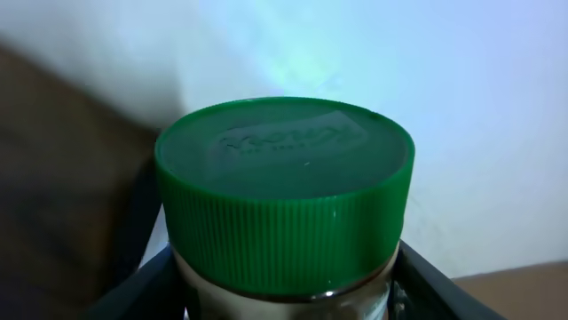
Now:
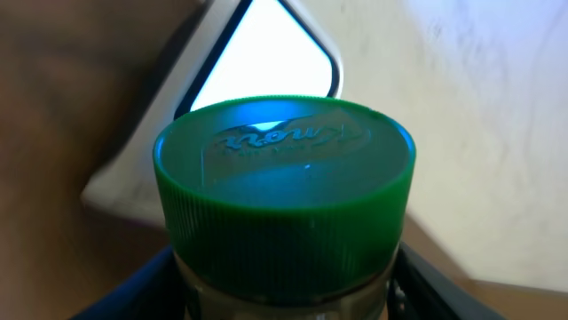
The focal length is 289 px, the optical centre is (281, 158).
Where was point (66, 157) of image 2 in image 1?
[64, 293]
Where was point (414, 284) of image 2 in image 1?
on the gripper
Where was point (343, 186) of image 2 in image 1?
on the gripper
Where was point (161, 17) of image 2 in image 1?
[118, 153]
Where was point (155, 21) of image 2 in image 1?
[114, 158]
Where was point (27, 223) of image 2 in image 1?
out of view
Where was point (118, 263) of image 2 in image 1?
out of view
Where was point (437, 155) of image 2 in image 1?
hidden
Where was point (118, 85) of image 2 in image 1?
[95, 219]
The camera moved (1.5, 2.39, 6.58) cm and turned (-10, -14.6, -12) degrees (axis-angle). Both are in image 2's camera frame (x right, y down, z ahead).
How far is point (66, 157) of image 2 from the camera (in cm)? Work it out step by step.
In image 1: (64, 293)
Lens distortion: small
With the camera's turn undone = (64, 293) rotated by (10, 14.6, 12) degrees = (156, 190)
Parallax in x = 156 - 66 = 90 px
Pixels from centre = 156 - 281 = -125 px
Depth = (focal length * move right - pixels from centre * move ahead) / parallax = (289 * 1.5 - (-125) * 6.58) / 90 = (433.5 - (-822.5)) / 90 = 1256 / 90 = 14.0 cm
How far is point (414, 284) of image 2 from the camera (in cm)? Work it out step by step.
In image 1: it moves with the camera, so can't triangulate
Depth by eye: about 6.8 cm
